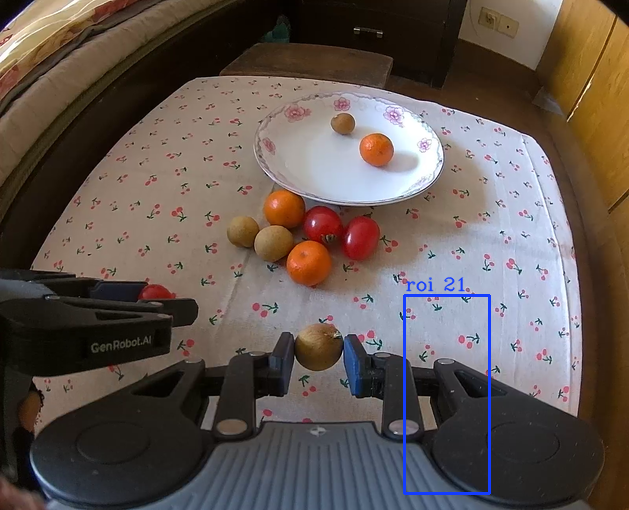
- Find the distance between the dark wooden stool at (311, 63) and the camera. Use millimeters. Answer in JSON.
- {"answer_mm": 396}
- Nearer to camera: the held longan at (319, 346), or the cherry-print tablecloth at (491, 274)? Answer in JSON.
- {"answer": "held longan"}
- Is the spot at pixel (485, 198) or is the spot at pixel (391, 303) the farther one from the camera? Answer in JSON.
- {"answer": "spot at pixel (485, 198)"}
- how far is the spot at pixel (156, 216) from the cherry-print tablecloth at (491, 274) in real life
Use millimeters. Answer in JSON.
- {"answer_mm": 317}
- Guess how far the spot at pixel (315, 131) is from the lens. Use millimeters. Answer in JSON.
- {"answer_mm": 298}
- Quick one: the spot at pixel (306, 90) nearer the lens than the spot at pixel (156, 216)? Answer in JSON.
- {"answer": false}
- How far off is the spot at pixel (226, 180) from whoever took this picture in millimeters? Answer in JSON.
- {"answer_mm": 273}
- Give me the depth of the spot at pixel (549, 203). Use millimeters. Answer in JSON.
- {"answer_mm": 262}
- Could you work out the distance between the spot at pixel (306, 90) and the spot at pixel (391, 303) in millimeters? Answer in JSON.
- {"answer_mm": 319}
